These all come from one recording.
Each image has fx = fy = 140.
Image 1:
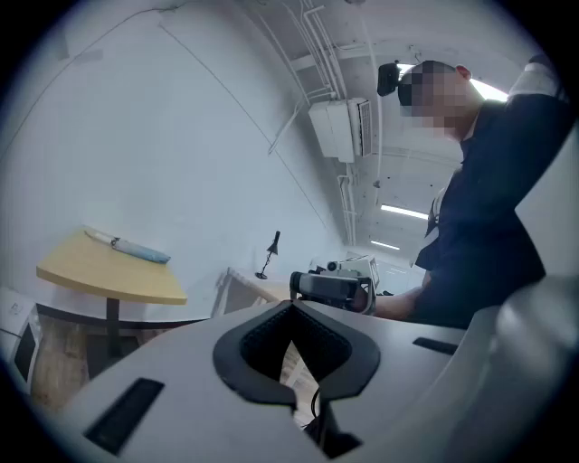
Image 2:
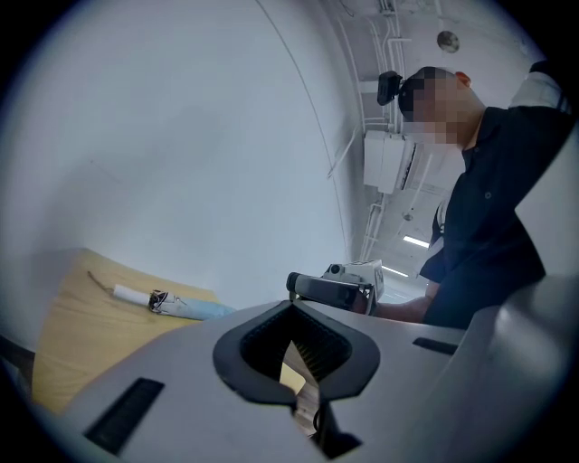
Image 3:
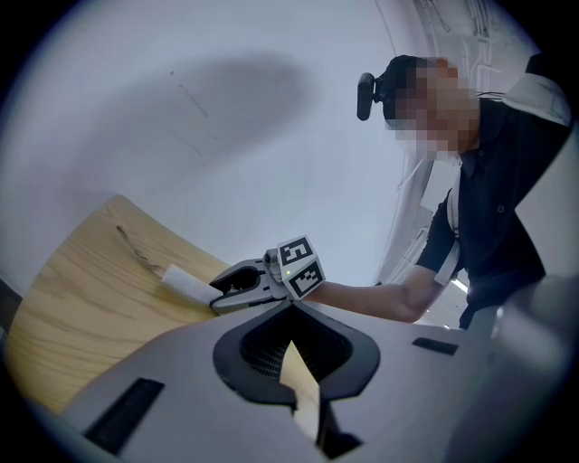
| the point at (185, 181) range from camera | 0.9 ft |
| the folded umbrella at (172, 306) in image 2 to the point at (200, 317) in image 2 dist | 0.3 ft |
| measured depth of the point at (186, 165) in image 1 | 2.7 ft |
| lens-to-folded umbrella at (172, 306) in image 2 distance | 1.0 ft |
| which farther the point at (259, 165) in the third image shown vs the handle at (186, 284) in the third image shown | the point at (259, 165) in the third image shown |
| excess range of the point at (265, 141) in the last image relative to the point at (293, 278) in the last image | 0.4 ft |
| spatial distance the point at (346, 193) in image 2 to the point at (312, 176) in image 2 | 3.8 ft |
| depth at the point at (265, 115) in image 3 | 0.9 ft |
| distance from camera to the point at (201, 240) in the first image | 3.5 ft |
